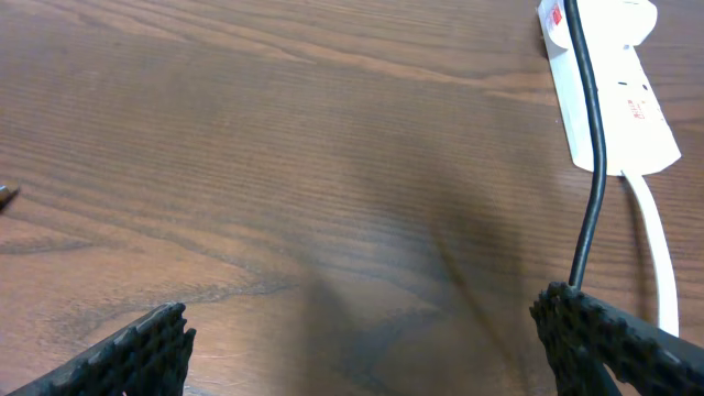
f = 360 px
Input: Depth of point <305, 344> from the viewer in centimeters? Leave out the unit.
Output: 17.4
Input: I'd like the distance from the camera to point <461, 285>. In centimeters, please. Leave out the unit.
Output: 19.6
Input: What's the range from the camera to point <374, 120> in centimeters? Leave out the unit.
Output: 25.8
